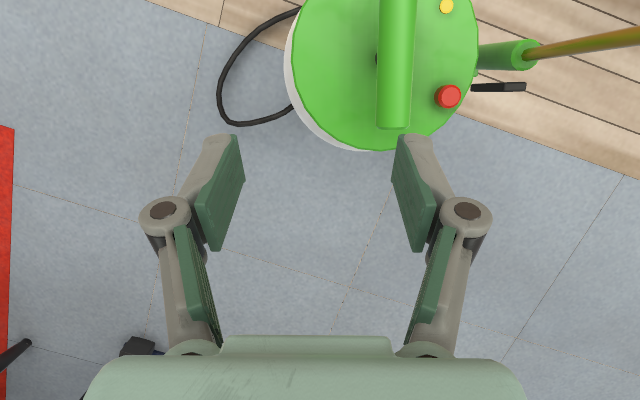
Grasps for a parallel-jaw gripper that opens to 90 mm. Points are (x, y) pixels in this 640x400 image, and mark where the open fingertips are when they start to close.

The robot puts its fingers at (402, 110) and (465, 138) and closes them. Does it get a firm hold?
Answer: No

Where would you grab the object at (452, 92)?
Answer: [[440, 121], [448, 70]]

